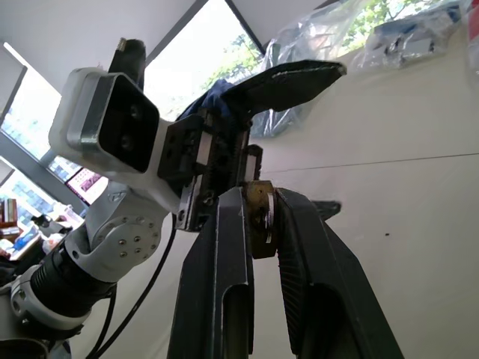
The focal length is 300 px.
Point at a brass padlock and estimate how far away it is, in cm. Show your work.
Pixel: (261, 215)
Endpoints: (257, 180), (267, 256)
Apparent size = √((267 − 257)² + (256 − 180)²) = 77 px
Physical size ≈ 2.5 cm
Distance from the camera = focal length × physical size ÷ apparent size = 300 × 2.5 ÷ 77 = 9.7 cm
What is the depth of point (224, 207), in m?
0.082
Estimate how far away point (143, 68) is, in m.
0.172
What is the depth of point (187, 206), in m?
0.160
